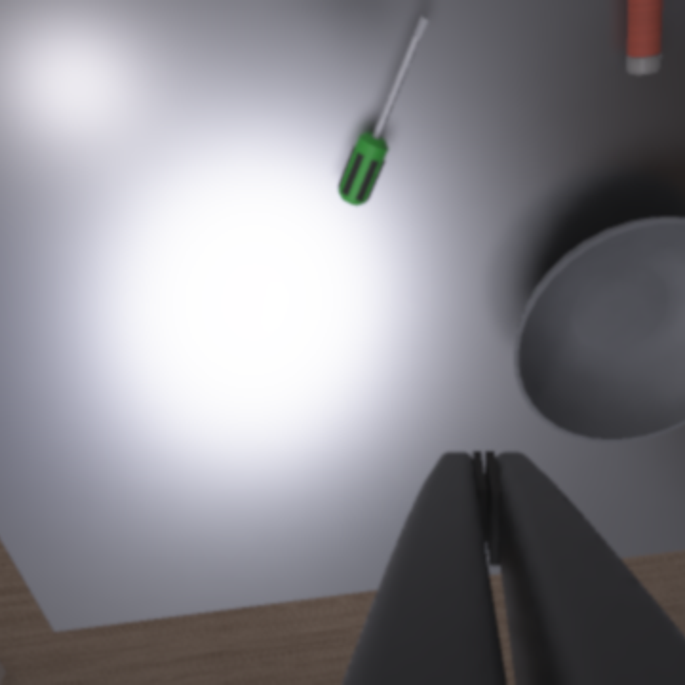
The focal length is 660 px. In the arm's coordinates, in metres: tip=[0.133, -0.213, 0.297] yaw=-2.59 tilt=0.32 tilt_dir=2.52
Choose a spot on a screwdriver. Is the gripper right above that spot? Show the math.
Screwdriver: at (373, 145)
Where the gripper would land: (390, 120)
Gap right in the picture ≈ -0.010 m
Gap up in the picture ≈ -0.008 m
Picture right, in the arm's axes = (cos(yaw), sin(yaw)) = (cos(-2.59), sin(-2.59)) = (-0.852, -0.524)
Picture up, in the arm's axes = (-sin(yaw), cos(yaw)) = (0.524, -0.852)
Move = gap right · picture right + gap up · picture up = -0.010 · (-0.852, -0.524) + (-0.008) · (0.524, -0.852) = (0.004, 0.012) m
New position = tip + move = (0.133, -0.213) + (0.004, 0.012) = (0.137, -0.201) m
Distance to move = √(0.004² + 0.012²) = 0.013 m
Lined up (within 0.02 m)? 0.013 < 0.02, so yes
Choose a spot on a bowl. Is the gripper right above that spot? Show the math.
Bowl: at (642, 330)
Where the gripper would land: (390, 120)
Gap right in the picture ≈ 0.175 m
Gap up in the picture ≈ -0.149 m
Picture right, in the arm's axes = (cos(yaw), sin(yaw)) = (cos(-2.59), sin(-2.59)) = (-0.852, -0.524)
Picture up, in the arm's axes = (-sin(yaw), cos(yaw)) = (0.524, -0.852)
Move = gap right · picture right + gap up · picture up = 0.175 · (-0.852, -0.524) + (-0.149) · (0.524, -0.852) = (-0.227, 0.035) m
New position = tip + move = (0.133, -0.213) + (-0.227, 0.035) = (-0.094, -0.178) m
Distance to move = √((-0.227)² + 0.035²) = 0.230 m
Lined up (within 0.02 m)? 0.230 ≥ 0.02, so no
